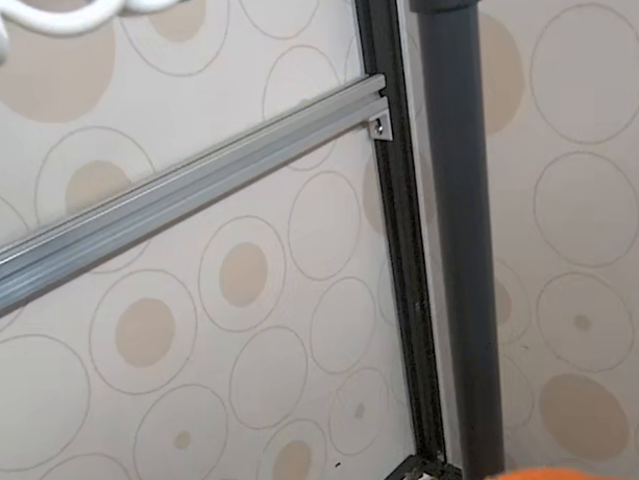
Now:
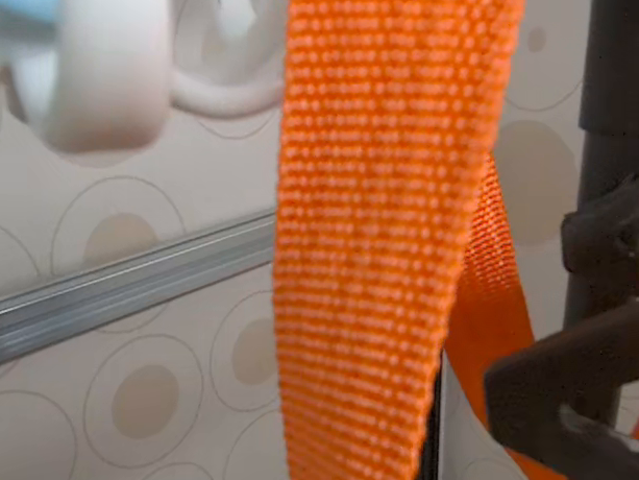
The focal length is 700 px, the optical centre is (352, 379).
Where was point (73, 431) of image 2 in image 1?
[83, 365]
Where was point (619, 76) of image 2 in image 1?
out of view
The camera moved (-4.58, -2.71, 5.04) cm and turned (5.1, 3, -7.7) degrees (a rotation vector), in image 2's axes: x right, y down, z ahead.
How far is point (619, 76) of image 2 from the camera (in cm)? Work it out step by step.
Match in image 1: out of view, so can't triangulate
Depth by eye ≈ 19.2 cm
